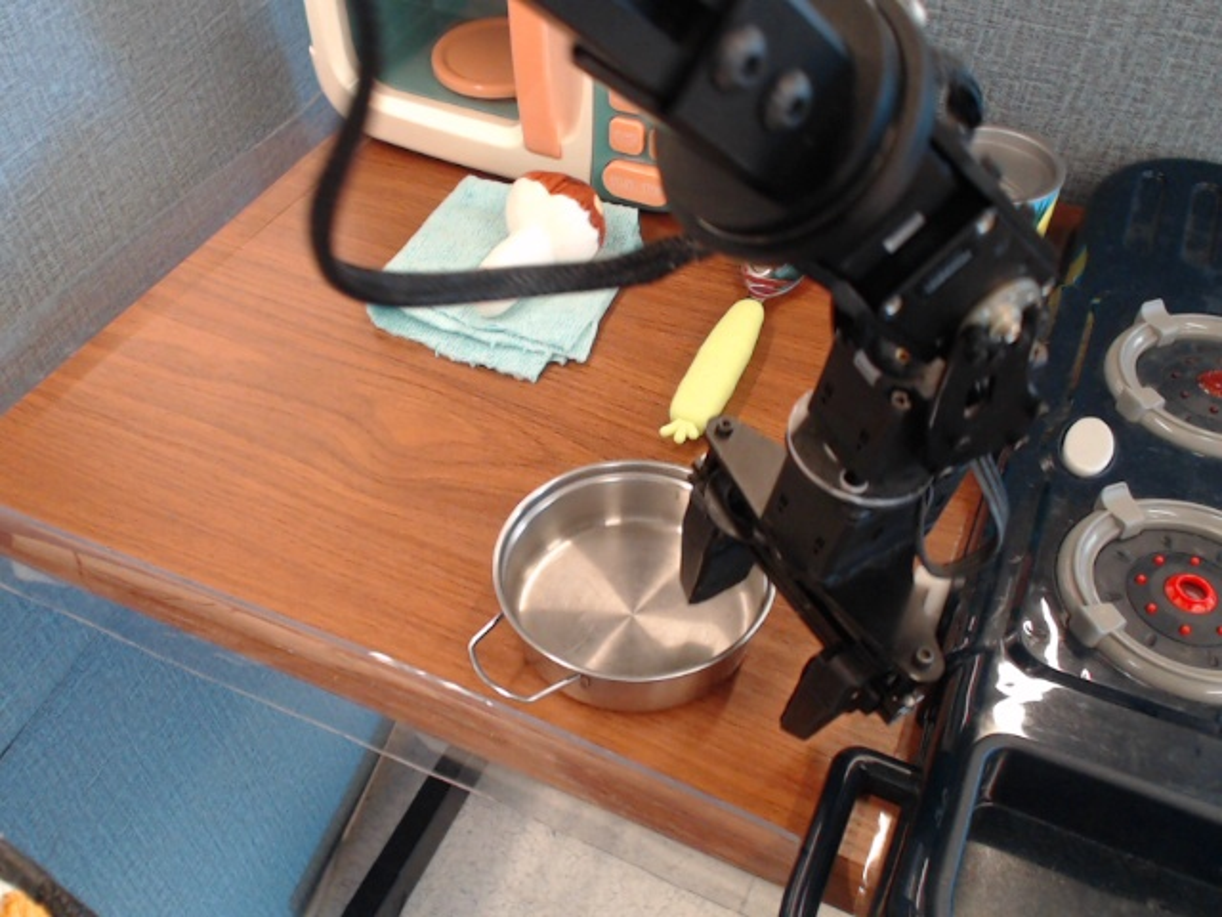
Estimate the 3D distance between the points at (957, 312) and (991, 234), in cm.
2.0
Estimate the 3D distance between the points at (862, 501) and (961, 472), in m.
0.046
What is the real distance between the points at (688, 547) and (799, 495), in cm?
6.9
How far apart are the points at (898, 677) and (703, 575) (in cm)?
8.0
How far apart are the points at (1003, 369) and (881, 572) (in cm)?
9.2
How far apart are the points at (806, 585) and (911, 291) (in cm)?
12.8
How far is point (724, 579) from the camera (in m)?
0.395
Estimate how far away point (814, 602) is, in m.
0.345
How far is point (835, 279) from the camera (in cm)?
21.7
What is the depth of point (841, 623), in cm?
34.2
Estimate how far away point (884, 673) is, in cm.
33.2
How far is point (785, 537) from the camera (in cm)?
33.1
